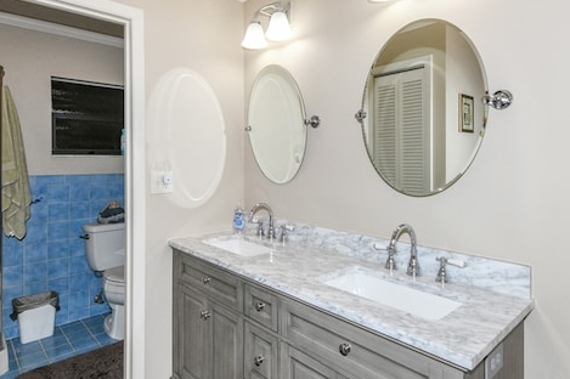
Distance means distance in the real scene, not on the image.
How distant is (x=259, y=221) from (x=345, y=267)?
2.61 ft

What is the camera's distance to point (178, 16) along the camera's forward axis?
2131mm

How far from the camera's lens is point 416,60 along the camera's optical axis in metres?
1.57

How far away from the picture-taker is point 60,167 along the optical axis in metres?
3.05

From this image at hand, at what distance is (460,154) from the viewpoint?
1464mm

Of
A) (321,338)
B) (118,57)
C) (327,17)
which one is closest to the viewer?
(321,338)

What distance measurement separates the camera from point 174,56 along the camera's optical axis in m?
2.13

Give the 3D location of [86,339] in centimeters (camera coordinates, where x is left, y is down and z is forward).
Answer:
(149, 112, 287)

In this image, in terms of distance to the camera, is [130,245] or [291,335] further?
[130,245]

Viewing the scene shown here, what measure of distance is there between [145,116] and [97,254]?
1546mm

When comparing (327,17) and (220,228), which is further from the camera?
(220,228)

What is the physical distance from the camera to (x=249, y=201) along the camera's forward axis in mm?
2487

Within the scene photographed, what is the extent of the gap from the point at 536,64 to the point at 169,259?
195 centimetres

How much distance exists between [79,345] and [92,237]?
0.78 meters

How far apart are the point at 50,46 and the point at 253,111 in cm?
187

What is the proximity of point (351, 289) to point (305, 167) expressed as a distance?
2.40 ft

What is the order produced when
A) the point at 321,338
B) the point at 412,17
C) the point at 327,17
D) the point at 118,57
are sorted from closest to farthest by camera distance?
the point at 321,338
the point at 412,17
the point at 327,17
the point at 118,57

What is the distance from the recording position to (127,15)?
1.93m

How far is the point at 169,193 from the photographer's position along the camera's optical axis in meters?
2.15

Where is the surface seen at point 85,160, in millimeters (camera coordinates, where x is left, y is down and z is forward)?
(1717, -249, 3189)

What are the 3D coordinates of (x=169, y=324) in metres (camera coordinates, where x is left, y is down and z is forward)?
(0.66, 0.77, 2.20)

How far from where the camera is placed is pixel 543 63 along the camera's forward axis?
1.24m

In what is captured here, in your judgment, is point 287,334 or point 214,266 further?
point 214,266
